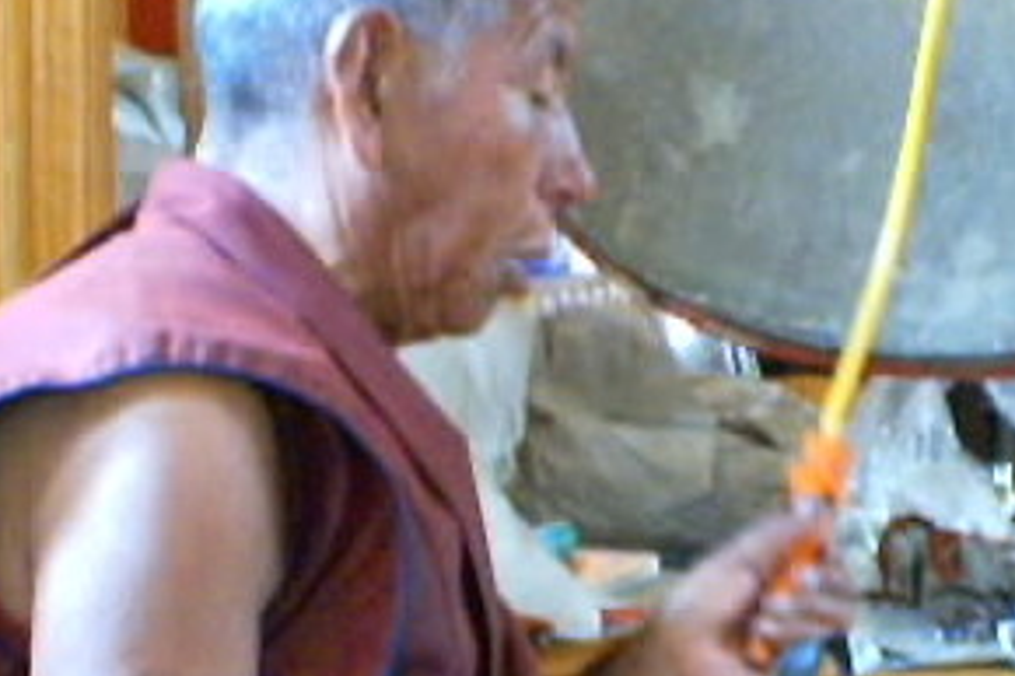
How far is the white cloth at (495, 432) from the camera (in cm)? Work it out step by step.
Edge pixels: (467, 334), (594, 639)
Actual size ~ 32.3 cm
Size in pixels = sqrt((594 - 467)**2 + (639 - 334)**2) = 330 px
Focal length ~ 2730 px
Distance from the camera = focal length * actual size / size in pixels = 2730 * 32.3 / 330 = 267.2 cm
